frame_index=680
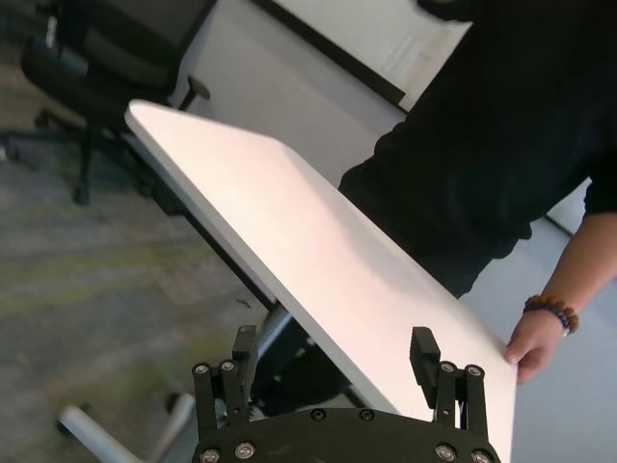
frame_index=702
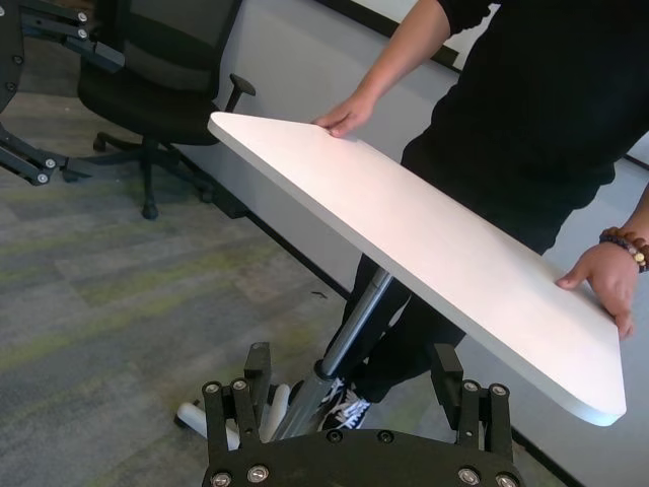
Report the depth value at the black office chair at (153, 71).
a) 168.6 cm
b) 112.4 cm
a
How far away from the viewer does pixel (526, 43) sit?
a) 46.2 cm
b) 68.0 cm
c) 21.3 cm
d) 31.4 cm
b
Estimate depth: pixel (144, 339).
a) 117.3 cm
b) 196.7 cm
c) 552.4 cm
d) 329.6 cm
a
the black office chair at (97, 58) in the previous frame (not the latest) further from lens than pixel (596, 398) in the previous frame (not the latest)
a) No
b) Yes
b
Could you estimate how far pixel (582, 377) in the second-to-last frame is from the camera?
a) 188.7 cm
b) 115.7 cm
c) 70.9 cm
b
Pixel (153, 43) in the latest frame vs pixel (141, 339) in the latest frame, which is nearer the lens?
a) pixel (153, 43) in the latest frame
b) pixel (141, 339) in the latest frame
b
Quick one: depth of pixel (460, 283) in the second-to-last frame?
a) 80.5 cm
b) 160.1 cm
a
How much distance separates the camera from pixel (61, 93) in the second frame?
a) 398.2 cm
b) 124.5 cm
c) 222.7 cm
c
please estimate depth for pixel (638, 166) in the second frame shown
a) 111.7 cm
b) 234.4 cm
a
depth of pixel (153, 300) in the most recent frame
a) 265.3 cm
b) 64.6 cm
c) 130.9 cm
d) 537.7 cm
c
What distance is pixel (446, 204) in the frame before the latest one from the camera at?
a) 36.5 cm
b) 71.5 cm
b
